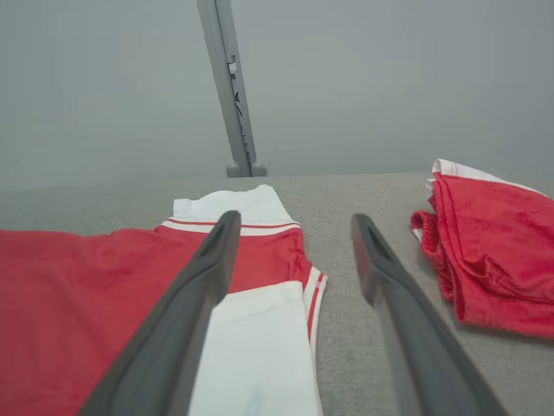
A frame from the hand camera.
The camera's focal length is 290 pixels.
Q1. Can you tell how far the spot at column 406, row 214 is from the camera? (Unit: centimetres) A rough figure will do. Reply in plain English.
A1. From the viewpoint of this photo, the spot at column 406, row 214 is 32 cm away.

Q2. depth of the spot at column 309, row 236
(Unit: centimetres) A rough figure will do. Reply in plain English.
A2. The spot at column 309, row 236 appears at a camera distance of 31 cm.

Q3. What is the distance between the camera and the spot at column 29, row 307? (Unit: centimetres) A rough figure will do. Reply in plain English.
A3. The distance from the camera to the spot at column 29, row 307 is 26 cm.

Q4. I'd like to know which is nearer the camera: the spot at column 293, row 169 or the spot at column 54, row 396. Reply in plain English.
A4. Between the spot at column 293, row 169 and the spot at column 54, row 396, the one closer to the camera is the spot at column 54, row 396.

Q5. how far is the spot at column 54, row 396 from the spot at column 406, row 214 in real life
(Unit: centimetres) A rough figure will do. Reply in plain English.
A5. The segment joining the spot at column 406, row 214 and the spot at column 54, row 396 has a length of 35 cm.

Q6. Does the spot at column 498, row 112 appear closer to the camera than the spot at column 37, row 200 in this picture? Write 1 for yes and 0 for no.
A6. 0

